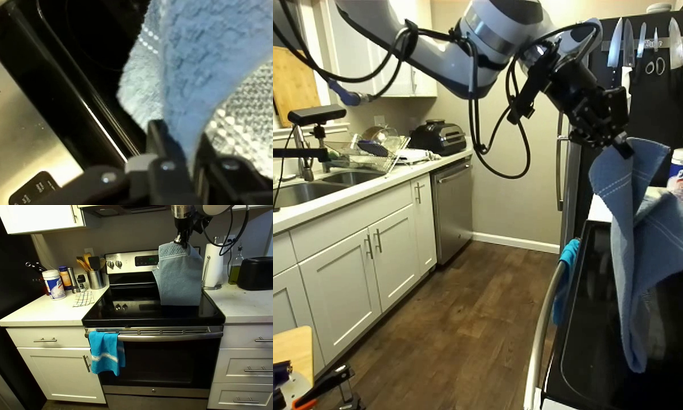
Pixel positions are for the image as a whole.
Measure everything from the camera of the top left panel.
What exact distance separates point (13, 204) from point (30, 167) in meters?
0.055

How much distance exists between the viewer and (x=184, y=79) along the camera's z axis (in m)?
0.154

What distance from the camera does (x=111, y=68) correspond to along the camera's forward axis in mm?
677

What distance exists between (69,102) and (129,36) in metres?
0.155

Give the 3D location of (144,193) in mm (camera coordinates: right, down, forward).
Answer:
(2, 27, 123)

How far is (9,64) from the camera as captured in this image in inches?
26.83

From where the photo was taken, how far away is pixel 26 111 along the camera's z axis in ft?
1.987

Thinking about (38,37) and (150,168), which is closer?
(150,168)

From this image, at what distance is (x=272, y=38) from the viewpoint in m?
0.145

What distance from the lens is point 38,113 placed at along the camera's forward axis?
2.005 feet

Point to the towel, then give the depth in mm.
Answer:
(221, 12), 150 mm

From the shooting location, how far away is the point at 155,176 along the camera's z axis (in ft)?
0.396

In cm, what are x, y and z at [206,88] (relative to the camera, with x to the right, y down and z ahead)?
(2.4, -0.5, 14.9)

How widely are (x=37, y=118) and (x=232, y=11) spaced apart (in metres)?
0.497

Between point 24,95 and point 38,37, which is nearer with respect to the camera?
point 24,95

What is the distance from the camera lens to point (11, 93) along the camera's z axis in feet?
1.978

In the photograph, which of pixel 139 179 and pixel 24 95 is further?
pixel 24 95
